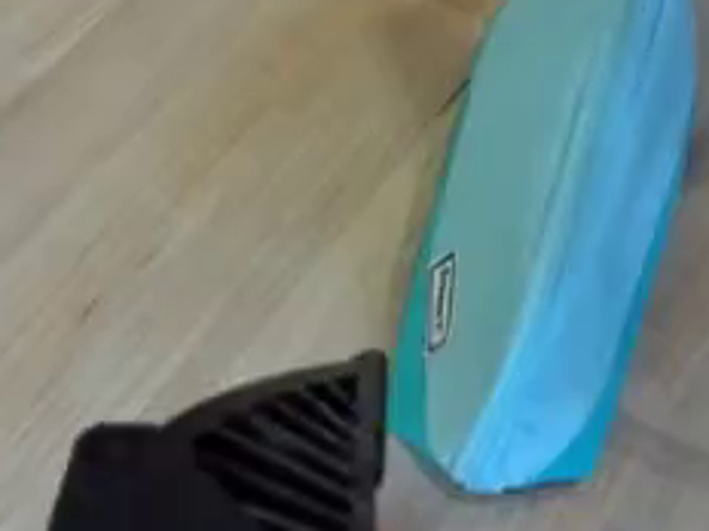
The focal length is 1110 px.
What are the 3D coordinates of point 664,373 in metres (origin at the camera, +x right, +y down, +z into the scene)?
(0.116, 0.041, 0.412)

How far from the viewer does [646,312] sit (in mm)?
424

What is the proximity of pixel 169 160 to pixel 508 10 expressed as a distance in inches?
5.63

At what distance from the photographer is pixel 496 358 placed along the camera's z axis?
0.34m

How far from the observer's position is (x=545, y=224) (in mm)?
333

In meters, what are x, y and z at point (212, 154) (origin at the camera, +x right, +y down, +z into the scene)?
(-0.056, -0.044, 0.443)

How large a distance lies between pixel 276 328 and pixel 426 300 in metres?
0.06

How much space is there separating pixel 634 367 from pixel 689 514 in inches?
2.25

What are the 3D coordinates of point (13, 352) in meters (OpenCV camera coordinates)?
(-0.121, 0.031, 0.401)

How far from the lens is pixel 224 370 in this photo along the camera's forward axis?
40.2 cm

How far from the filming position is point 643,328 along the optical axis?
420 mm

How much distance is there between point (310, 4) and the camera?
47.8cm

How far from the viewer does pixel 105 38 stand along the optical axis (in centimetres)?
46.4

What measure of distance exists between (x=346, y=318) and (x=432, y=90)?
110mm

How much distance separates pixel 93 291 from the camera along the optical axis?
0.41 meters

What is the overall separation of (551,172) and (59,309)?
0.615ft

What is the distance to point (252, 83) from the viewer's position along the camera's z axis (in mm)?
459
